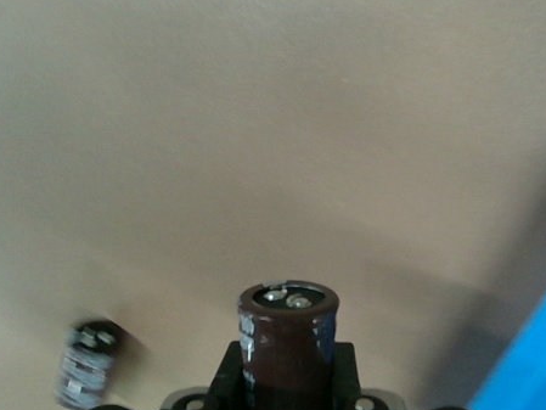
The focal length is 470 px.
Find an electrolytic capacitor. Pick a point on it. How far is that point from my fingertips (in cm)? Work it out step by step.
Where the fingertips would meet: at (290, 385), depth ≈ 16.4 cm
Electrolytic capacitor: at (286, 364), depth ≈ 12.5 cm
Ahead = object depth - fingertip depth = 12.5 - 16.4 = -3.9 cm
Right of the fingertips ≈ 0.1 cm
Down from the fingertips ≈ -2.1 cm
Straight-line distance = √(ahead² + right² + down²) = √((-3.9)² + 0.1² + (-2.1)²) = 4.4 cm
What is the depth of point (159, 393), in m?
0.279
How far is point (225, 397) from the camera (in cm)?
12.6
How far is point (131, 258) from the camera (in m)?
0.257
